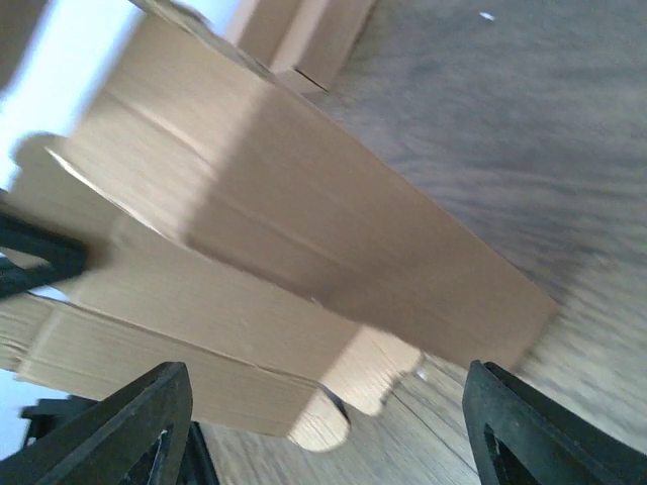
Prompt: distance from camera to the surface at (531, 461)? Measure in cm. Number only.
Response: 7.3

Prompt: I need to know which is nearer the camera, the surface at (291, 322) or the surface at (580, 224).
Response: surface at (580, 224)

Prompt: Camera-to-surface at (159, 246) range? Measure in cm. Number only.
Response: 19.5

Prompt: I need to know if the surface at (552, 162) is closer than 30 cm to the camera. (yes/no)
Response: yes

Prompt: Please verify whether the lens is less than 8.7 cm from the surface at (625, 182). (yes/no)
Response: no

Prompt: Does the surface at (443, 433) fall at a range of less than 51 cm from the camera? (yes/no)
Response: yes

